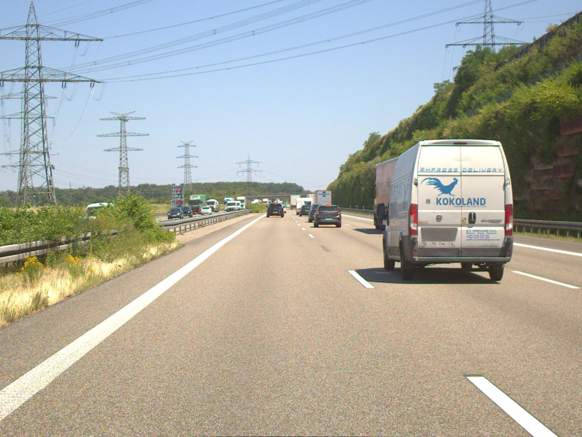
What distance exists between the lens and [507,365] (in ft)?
38.8

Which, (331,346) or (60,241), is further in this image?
(60,241)

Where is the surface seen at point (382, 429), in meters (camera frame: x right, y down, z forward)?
(0.61, 1.40, 8.33)

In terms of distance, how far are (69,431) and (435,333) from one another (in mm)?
7145

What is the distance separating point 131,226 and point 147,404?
28.3 m

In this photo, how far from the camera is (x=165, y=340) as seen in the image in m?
13.7

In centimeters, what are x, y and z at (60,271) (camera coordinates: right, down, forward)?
(-424, 97, 2291)

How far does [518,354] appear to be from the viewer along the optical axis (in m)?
12.7

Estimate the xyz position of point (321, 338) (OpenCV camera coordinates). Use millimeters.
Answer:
(343, 1329, 13949)

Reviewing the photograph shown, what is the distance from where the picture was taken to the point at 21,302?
16338mm

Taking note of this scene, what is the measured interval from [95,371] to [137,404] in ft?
6.01

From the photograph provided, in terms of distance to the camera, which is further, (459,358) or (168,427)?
(459,358)

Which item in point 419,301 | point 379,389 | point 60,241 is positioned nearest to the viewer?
point 379,389

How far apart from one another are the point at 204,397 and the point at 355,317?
7185 millimetres

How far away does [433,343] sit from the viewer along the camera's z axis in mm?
13554

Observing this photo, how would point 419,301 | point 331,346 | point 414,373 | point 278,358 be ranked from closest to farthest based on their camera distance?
1. point 414,373
2. point 278,358
3. point 331,346
4. point 419,301

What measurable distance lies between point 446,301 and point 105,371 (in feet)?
30.4

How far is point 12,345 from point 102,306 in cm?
477

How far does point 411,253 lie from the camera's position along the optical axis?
1007 inches

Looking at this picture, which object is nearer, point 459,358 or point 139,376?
point 139,376

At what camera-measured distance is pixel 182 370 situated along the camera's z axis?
1112cm

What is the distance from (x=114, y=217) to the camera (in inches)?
1372

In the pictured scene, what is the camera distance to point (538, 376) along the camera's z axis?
1102 centimetres
